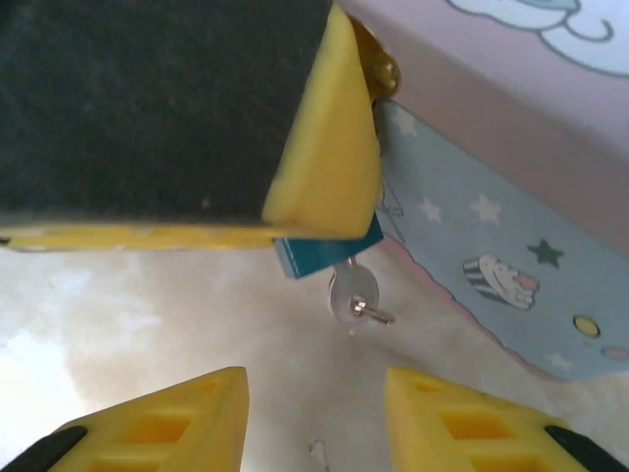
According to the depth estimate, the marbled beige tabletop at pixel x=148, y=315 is 142 millimetres from the camera.
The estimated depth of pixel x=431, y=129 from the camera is 70 millimetres.
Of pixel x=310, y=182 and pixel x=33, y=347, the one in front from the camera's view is pixel x=310, y=182.
